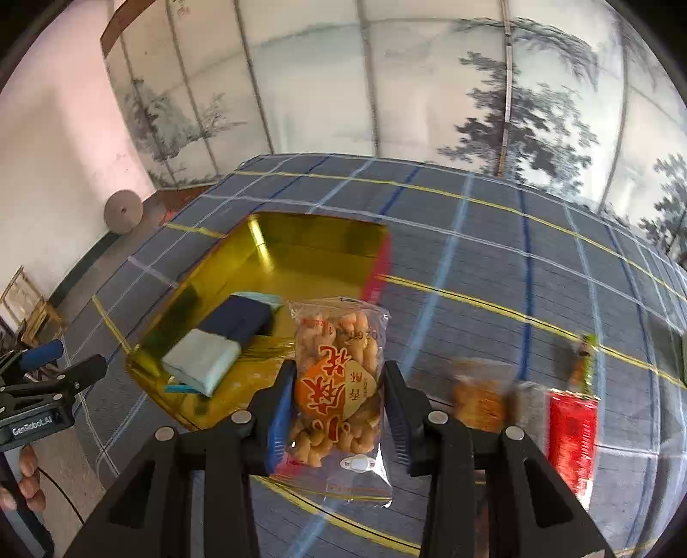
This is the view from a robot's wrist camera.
Of the spot at pixel (460, 257) and the spot at pixel (486, 329), the one with the larger depth is the spot at pixel (460, 257).
As for the spot at pixel (332, 237) and the spot at pixel (193, 304), the farther away is the spot at pixel (332, 237).
Measured from the camera, the spot at pixel (230, 402) is 17.8cm away.
As far as I can tell, the spot at pixel (419, 513) is 12.5cm from the camera.
The distance between the camera and the spot at pixel (523, 141) comes out to 60.5cm.
